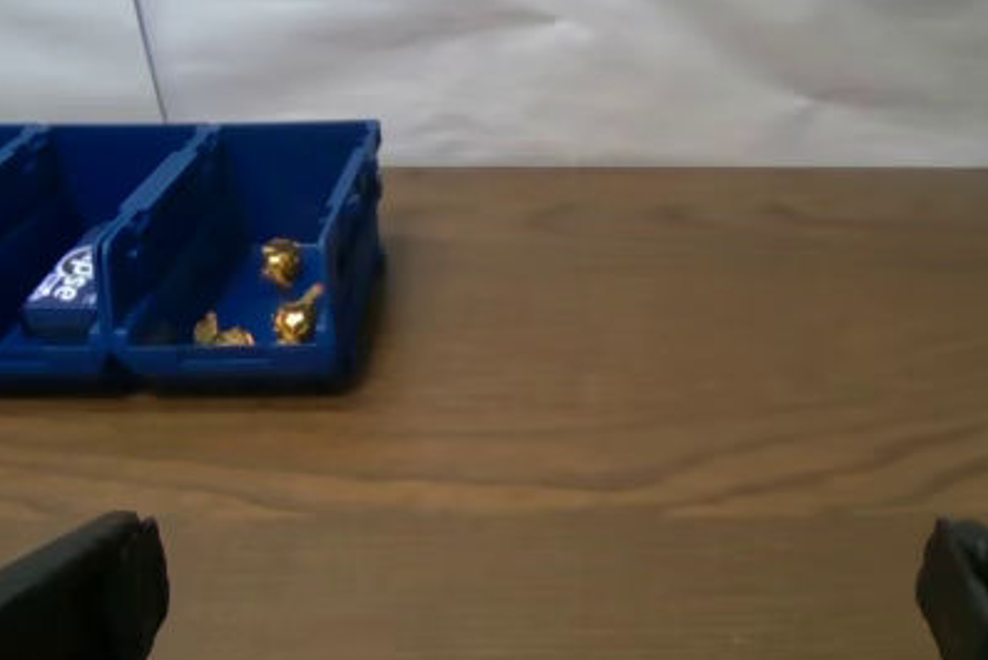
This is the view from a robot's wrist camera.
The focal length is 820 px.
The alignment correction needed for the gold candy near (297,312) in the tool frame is 5.2in left and 5.4in down.
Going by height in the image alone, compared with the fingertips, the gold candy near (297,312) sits higher.
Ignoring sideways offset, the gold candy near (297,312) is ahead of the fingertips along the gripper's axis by 10.8in.
